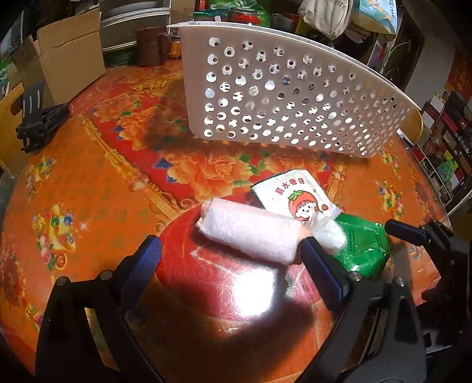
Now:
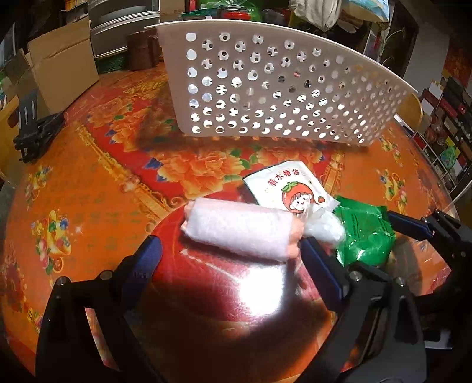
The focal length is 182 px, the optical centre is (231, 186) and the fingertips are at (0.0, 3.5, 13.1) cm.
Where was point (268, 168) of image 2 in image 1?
[276, 176]
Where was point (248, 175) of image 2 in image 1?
[257, 183]
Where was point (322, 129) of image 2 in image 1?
[328, 140]
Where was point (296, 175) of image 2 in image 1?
[301, 184]
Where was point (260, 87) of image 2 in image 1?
[275, 97]
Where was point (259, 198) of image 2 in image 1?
[267, 205]
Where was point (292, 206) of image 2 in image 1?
[298, 214]
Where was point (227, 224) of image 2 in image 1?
[241, 225]
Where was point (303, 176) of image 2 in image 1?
[308, 184]
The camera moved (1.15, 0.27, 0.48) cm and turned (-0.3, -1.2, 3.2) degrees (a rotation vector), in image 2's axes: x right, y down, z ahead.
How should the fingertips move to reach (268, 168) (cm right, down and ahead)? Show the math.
Match in image 1: (276, 176)
Lens distortion: small
With the camera's turn undone = (276, 176) rotated by (0.3, 1.2, -3.2) degrees = (279, 172)
Disparity in x = 279 - 268 = 11 px
Pixels from centre = 279 - 231 = 48 px
Depth = (focal length * move right - pixels from centre * move ahead) / disparity = (182 * 1.15 - 48 * 0.48) / 11 = (209.3 - 23.04) / 11 = 186.26 / 11 = 16.9 cm
Right of the camera: about 3.6 cm
Down from the camera: about -1.7 cm
Offset = (right, down, depth) - fingertips = (3.6, -1.7, 16.9) - (0.0, 3.5, 13.1) = (3.6, -5.2, 3.8) cm
Would closing now pinch that exact spot? no
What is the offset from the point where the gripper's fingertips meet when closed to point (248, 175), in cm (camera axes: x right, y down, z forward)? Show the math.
Match in image 1: (257, 183)
Lens distortion: too large to triangulate
Depth by eye: about 15.3 cm
Right of the camera = (x - centre x) * depth / focal length = (248 - 231) * 15.3 / 182 = 1.4 cm
Down from the camera = (y - centre y) * depth / focal length = (175 - 186) * 15.3 / 182 = -0.9 cm
Offset = (right, down, depth) - fingertips = (1.4, -0.9, 15.3) - (0.0, 3.5, 13.1) = (1.4, -4.4, 2.2) cm
Would closing now pinch that exact spot? no
